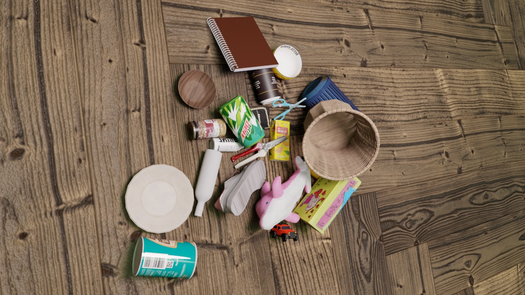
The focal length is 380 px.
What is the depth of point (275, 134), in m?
1.234
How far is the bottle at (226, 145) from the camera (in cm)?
116.5
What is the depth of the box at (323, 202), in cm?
124.3
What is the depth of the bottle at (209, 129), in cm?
112.7
